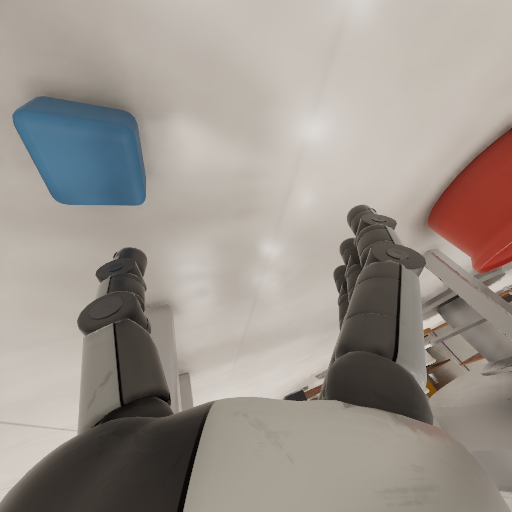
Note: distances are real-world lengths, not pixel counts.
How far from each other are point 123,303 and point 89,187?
10.8 cm

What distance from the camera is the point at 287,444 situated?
2.7 centimetres

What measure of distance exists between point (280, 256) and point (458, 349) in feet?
25.264

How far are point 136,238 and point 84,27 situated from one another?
0.171 metres

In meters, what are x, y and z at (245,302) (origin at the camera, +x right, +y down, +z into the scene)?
(-0.024, 0.108, 0.453)

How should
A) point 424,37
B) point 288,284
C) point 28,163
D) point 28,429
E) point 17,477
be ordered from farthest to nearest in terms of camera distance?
point 17,477
point 28,429
point 288,284
point 424,37
point 28,163

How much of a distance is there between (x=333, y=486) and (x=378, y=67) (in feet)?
0.960

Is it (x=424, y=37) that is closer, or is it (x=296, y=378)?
(x=424, y=37)

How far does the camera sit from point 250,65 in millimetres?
158

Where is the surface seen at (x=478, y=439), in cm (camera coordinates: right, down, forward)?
(102.7, 84.7, 90.3)

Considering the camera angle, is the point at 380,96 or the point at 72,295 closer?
the point at 380,96

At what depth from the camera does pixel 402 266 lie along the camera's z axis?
65 millimetres

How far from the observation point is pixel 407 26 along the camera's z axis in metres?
0.176

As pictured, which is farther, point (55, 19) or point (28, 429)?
point (28, 429)

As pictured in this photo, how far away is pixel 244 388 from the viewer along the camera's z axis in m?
1.406

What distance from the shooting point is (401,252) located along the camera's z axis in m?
0.072

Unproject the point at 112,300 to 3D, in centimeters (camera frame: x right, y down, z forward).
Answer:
(-6.2, 1.9, 8.5)

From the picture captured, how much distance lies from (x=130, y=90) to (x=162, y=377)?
0.631ft

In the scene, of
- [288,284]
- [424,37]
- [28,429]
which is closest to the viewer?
[424,37]

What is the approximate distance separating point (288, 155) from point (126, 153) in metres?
0.163

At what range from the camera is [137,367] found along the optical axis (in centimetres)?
6.3

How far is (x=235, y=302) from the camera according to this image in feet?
1.432

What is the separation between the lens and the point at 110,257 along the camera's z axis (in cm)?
24.3
